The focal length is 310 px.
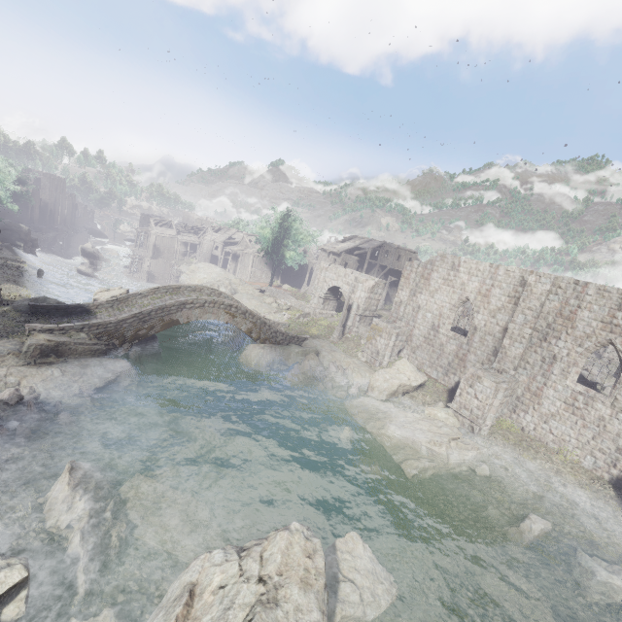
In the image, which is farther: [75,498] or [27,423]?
[27,423]

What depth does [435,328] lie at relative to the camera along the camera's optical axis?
2523 cm

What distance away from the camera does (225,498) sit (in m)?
12.5

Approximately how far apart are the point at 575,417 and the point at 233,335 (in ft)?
82.1

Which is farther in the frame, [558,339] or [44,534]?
[558,339]

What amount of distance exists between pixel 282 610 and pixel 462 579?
862cm

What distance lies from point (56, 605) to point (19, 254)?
157 feet

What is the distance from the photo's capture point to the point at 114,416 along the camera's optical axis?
15.2 metres

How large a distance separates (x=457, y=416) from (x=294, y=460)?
37.3 feet

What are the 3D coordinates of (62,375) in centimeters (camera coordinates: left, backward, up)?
(1233, -1544, -321)

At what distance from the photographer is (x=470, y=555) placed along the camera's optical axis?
12086 millimetres

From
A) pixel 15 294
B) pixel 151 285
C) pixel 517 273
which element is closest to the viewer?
pixel 517 273

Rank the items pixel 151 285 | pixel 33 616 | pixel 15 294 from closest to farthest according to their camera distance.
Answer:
pixel 33 616
pixel 15 294
pixel 151 285

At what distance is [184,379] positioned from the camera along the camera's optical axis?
67.5ft

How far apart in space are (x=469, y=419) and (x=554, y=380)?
214 inches

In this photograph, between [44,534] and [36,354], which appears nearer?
[44,534]

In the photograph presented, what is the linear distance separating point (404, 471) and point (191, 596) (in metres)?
11.9

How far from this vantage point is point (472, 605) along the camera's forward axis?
1031 cm

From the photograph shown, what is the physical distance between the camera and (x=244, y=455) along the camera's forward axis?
15.2 metres

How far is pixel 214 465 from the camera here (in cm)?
1412

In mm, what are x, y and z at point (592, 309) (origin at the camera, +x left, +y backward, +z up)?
(-15959, -17641, 83)

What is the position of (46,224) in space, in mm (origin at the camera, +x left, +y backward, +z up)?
(63282, -74312, 20784)

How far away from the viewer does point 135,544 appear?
32.0 ft
